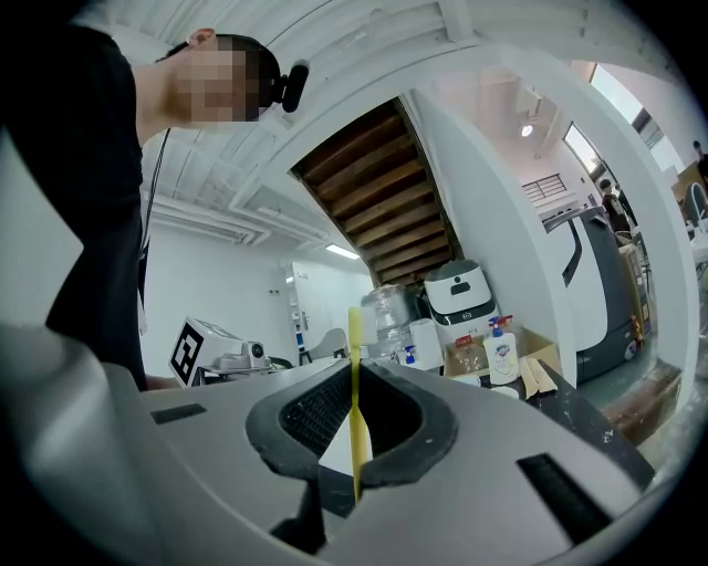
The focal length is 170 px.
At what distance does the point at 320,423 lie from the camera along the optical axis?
6.9cm

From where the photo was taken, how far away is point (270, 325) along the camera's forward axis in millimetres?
2218

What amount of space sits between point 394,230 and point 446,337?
140.8cm

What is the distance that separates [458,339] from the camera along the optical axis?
0.96 meters

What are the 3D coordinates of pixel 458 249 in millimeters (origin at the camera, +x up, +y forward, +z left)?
(428, 2227, -1524)

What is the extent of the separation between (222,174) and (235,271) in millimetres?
1260

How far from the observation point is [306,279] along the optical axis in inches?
117.82

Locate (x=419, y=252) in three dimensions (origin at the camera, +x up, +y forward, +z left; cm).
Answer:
(37.4, 233.3, -93.7)

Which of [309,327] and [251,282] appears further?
[309,327]

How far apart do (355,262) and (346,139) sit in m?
3.35

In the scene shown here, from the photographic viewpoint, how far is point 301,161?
5.292 feet

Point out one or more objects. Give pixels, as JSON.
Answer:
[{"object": "yellow toothbrush", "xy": [355, 332]}]

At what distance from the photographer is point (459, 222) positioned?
1.76 metres

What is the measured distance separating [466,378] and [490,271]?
1.22m

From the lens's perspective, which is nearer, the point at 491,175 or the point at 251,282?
the point at 491,175

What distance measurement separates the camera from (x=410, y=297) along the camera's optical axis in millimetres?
1751

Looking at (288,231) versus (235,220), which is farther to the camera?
(288,231)

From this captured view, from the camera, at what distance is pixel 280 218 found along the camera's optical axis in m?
2.04
